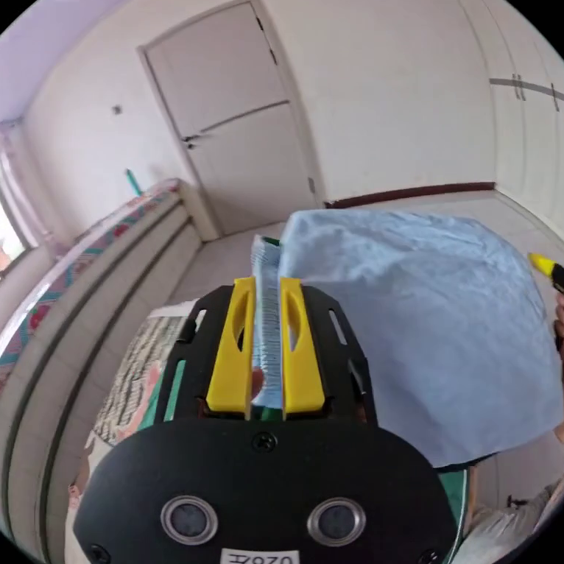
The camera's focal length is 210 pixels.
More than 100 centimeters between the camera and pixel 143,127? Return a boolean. true
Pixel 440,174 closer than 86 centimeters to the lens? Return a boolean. false
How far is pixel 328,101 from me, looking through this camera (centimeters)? Its depth is about 184.9 centimeters.
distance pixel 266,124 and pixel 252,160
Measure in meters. 0.486 meters or so.
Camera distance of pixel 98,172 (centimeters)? The depth is 228.0 centimeters.
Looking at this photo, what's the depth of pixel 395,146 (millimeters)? Estimated at 2075 millimeters.
